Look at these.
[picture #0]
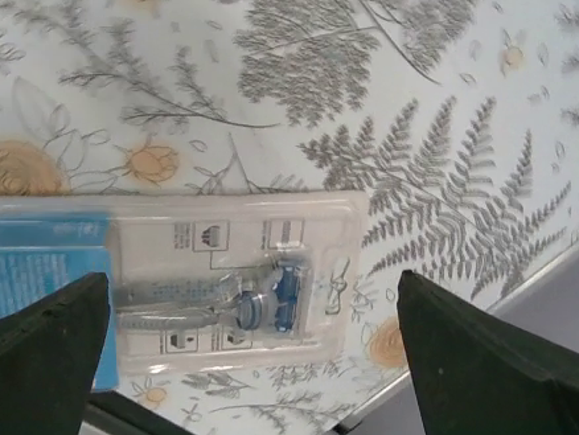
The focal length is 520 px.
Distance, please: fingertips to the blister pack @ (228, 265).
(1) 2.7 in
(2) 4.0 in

2

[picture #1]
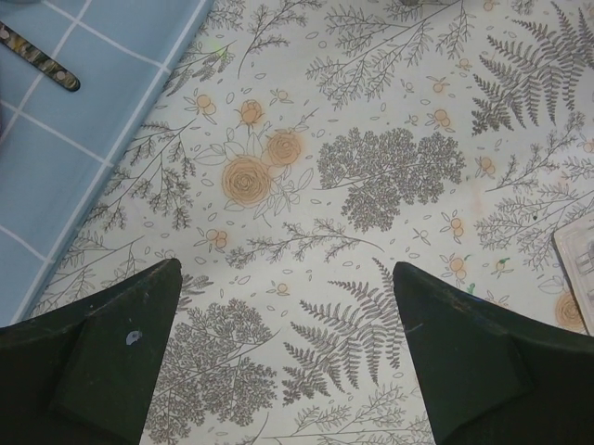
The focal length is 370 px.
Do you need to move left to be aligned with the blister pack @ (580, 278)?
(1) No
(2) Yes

1

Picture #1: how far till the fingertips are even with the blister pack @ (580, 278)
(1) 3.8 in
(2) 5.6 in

1

